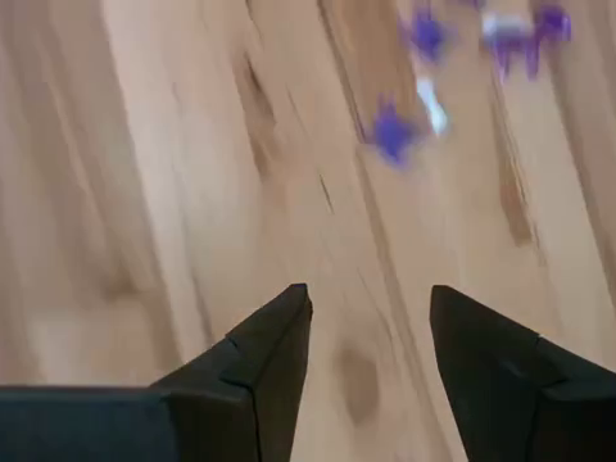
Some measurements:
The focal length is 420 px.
Q1. How far away from the viewer does the point at x=490, y=384 sit? Roughly is fine.
A1. around 70 millimetres

Q2. How far away from the viewer does the point at x=566, y=234 sit? Roughly is fine.
A2. around 215 millimetres

Q3. How far away from the viewer does the point at x=331, y=359 sit? Roughly is fine.
A3. around 172 millimetres

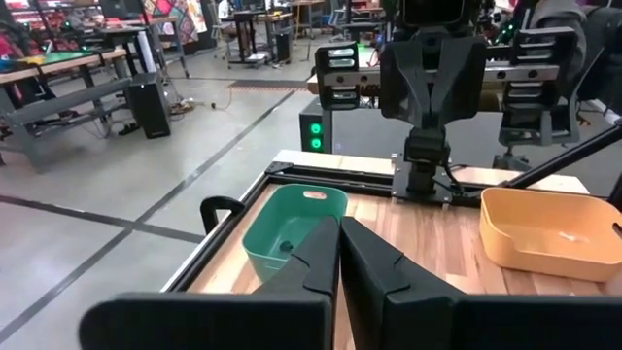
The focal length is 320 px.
Q4. How far away from the viewer does the point at x=360, y=93 sit? Roughly is fine.
A4. around 288 millimetres

Q5. How far away from the viewer does the point at x=203, y=177 sit? Roughly is fine.
A5. around 2696 millimetres

Q6. How far away from the viewer does the point at x=529, y=232 sit? Roughly is fine.
A6. around 592 millimetres

